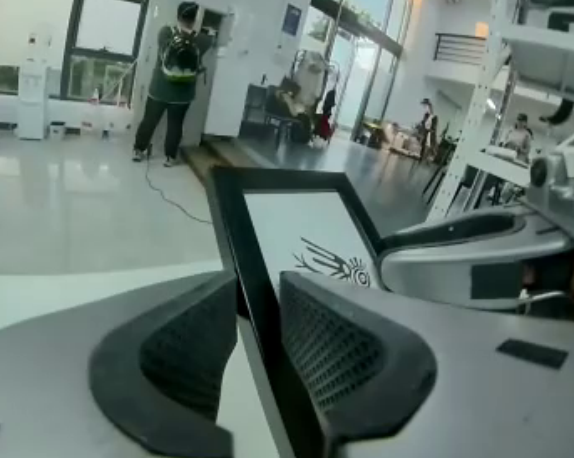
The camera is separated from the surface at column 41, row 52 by 1.5 meters.
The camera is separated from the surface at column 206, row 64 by 2.5 meters.
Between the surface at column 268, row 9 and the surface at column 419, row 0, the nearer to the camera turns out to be the surface at column 268, row 9.
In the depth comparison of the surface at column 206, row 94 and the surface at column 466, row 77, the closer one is the surface at column 206, row 94.
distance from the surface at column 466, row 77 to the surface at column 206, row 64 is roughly 7.2 meters
